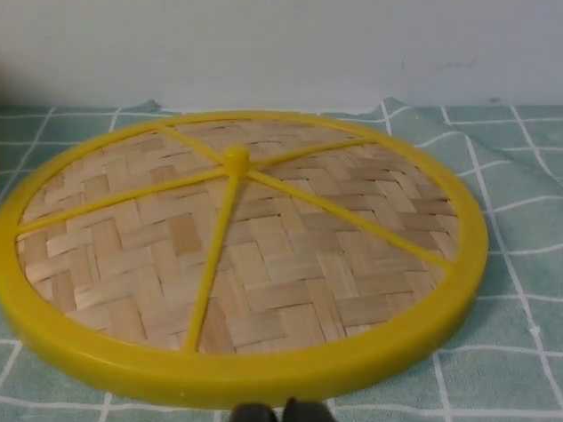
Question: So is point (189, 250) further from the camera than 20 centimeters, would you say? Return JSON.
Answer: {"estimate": true}

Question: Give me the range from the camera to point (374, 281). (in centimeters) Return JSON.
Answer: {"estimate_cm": 34.1}

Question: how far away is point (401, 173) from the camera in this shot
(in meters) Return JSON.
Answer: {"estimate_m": 0.417}

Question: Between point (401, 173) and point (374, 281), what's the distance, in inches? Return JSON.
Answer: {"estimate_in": 3.7}

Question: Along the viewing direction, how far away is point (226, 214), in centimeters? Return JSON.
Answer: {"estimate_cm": 37.4}

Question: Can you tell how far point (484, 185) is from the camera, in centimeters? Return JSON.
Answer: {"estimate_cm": 43.8}

